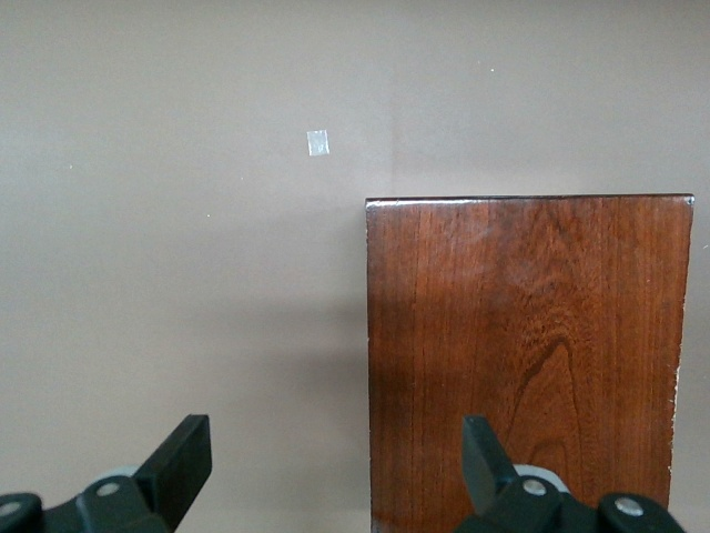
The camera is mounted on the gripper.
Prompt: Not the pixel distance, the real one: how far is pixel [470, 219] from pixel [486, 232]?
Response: 16 millimeters

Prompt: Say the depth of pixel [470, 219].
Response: 335 millimeters

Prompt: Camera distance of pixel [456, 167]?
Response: 536 millimeters

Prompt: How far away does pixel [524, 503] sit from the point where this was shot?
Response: 100 millimeters

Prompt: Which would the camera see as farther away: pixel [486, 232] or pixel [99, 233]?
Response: pixel [99, 233]

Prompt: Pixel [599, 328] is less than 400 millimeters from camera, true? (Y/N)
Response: Y

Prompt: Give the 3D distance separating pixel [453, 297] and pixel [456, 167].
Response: 249 millimeters

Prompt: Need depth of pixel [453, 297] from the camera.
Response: 343 millimeters

